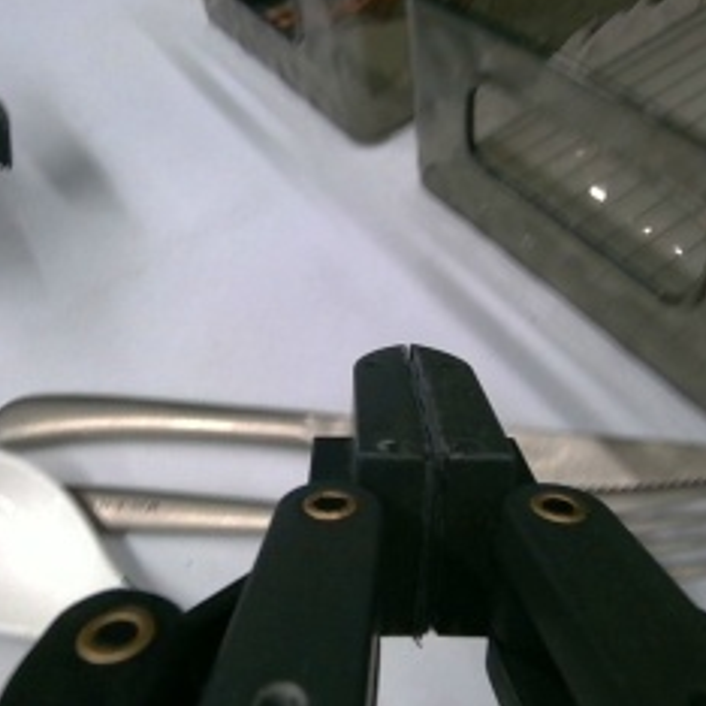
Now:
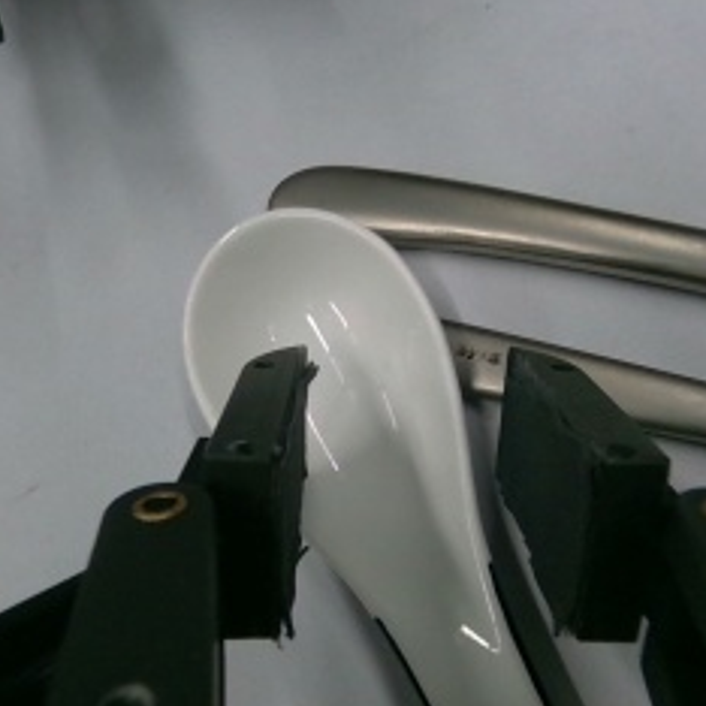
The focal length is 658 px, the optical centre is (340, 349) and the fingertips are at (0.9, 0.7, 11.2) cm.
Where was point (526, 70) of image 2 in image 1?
[160, 311]
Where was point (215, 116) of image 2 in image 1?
out of view
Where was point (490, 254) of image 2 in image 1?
[126, 438]
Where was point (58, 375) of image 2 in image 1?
out of view
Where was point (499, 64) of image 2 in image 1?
[144, 309]
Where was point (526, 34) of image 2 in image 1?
[162, 287]
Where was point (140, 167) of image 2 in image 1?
out of view
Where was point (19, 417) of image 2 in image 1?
out of view
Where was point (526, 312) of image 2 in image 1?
[146, 471]
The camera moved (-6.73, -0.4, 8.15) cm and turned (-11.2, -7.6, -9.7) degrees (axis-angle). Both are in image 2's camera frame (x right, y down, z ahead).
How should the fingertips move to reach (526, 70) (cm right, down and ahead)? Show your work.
Same point in image 1: (160, 311)
Lens distortion: small
Corrected for the turn = (160, 311) rotated by (11.2, 7.6, 9.7) degrees = (266, 159)
Parallax in x = 266 - 526 = -260 px
Pixels from centre = 266 - 340 = -74 px
Depth = (focal length · move right - pixels from centre · move ahead) / parallax = (658 · (-6.73) - (-74) · 8.15) / (-260) = (-4428.34 - (-603.1)) / (-260) = -3825.24 / (-260) = 14.7 cm
Right of the camera = (x - centre x) · depth / focal length = (526 - 340) · 14.7 / 658 = 4.2 cm
Down from the camera = (y - centre y) · depth / focal length = (70 - 349) · 14.7 / 658 = -6.2 cm
Offset = (right, down, depth) - fingertips = (4.2, -6.2, 14.7) - (0.9, 0.7, 11.2) = (3.3, -6.9, 3.5) cm
Is that point where the fingertips would close? no
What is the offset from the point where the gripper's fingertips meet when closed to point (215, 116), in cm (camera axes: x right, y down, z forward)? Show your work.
Same point in image 1: out of view, so can't triangulate
Depth by eye ≈ 16.1 cm
Right of the camera = (x - centre x) · depth / focal length = (215 - 340) · 16.1 / 658 = -3.1 cm
Down from the camera = (y - centre y) · depth / focal length = (116 - 349) · 16.1 / 658 = -5.7 cm
Offset = (right, down, depth) - fingertips = (-3.1, -5.7, 16.1) - (0.9, 0.7, 11.2) = (-4.0, -6.4, 4.9) cm
Is that point where the fingertips would close? no
